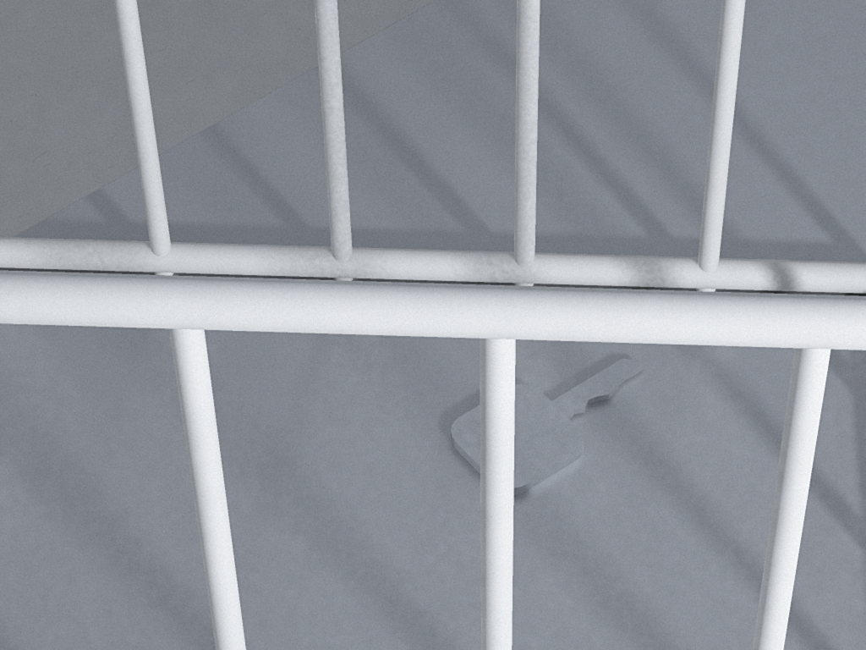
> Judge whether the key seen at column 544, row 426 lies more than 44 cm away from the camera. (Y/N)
Y.
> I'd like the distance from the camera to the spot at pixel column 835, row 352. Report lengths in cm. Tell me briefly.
That's 63.1 cm.
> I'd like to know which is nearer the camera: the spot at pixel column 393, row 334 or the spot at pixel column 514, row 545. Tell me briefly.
The spot at pixel column 393, row 334 is the nearer one.
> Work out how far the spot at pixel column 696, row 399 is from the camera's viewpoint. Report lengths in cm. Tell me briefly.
62.2 cm, roughly.
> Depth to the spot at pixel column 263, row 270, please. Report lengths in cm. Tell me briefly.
64.6 cm from the camera.
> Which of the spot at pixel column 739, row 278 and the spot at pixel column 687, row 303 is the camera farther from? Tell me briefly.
That's the spot at pixel column 739, row 278.
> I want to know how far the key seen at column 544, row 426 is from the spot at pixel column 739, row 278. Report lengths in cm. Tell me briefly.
Roughly 6.8 cm in a straight line.
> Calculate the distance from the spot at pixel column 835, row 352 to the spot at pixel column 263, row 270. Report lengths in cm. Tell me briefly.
About 14.9 cm apart.
